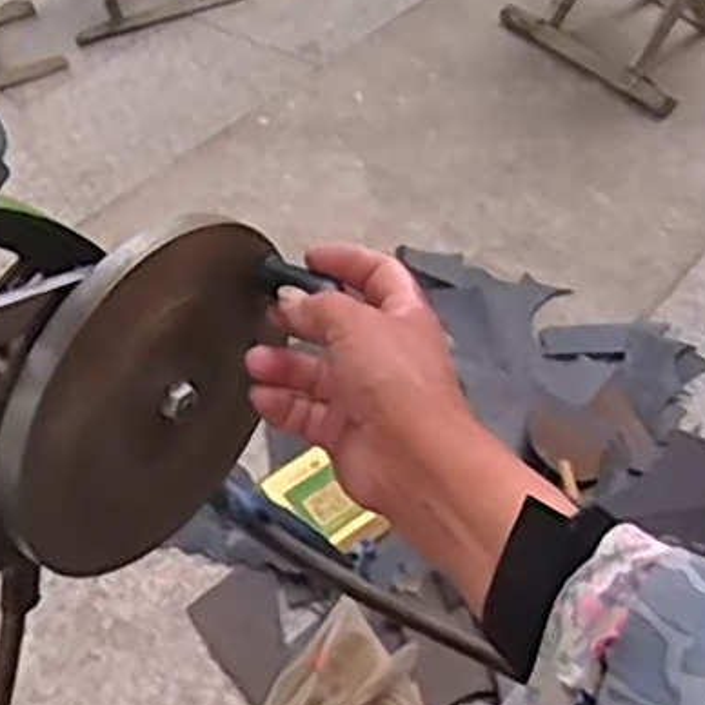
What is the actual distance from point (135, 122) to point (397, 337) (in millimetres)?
1066

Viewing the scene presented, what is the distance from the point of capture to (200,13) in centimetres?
160.4

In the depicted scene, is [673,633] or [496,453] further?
[496,453]

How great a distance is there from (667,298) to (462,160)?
0.308 metres

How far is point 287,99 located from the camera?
4.666ft

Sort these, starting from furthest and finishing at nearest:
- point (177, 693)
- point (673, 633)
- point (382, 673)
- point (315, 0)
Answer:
point (315, 0) > point (177, 693) > point (382, 673) > point (673, 633)

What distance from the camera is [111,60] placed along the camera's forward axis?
1547 mm

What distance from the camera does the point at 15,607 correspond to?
1.940 ft

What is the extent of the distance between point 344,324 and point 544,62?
1011mm

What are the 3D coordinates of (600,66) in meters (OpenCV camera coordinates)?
(0.316, -0.364, 1.343)

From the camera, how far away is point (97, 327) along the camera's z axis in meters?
0.465

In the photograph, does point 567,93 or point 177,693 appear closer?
point 177,693

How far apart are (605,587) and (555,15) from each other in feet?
3.741

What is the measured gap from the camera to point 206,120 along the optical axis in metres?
1.415

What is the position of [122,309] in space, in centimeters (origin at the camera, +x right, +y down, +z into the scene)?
(-9.7, -1.9, 47.4)

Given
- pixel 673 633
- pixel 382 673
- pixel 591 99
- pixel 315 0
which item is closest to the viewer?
pixel 673 633

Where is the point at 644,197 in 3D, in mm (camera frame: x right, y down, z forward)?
(336, -178, 1226)

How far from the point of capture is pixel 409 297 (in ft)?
1.635

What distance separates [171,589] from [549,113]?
2.372 feet

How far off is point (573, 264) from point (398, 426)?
77.0 centimetres

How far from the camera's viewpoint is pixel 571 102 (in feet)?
4.369

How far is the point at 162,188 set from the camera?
1261 millimetres

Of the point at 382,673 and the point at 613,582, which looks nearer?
the point at 613,582
